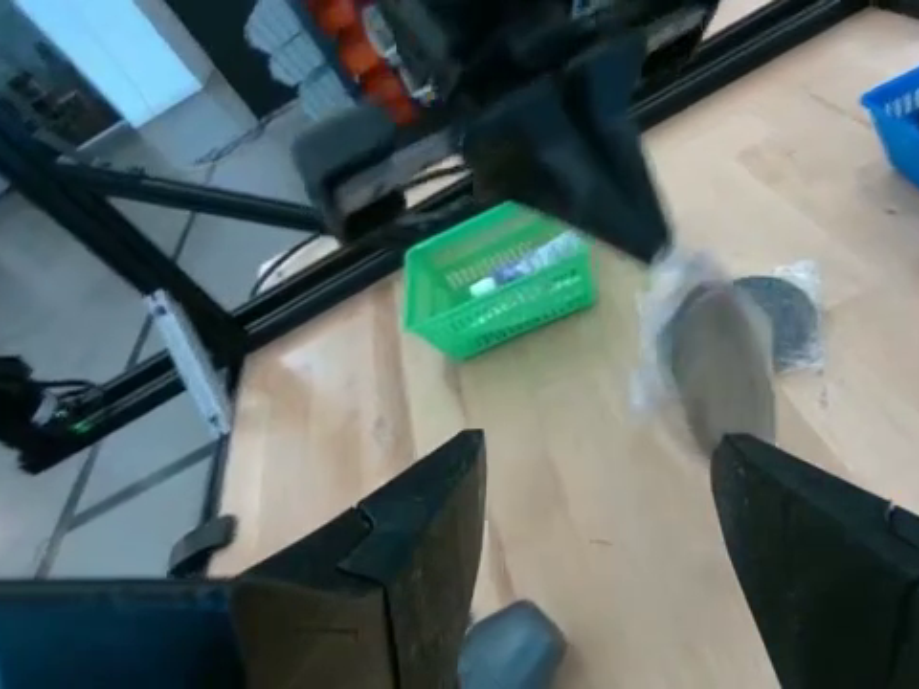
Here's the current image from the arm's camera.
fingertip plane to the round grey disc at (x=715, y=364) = 11.0 centimetres.
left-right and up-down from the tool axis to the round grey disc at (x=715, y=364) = Right: 5.3 centimetres / down: 2.7 centimetres.
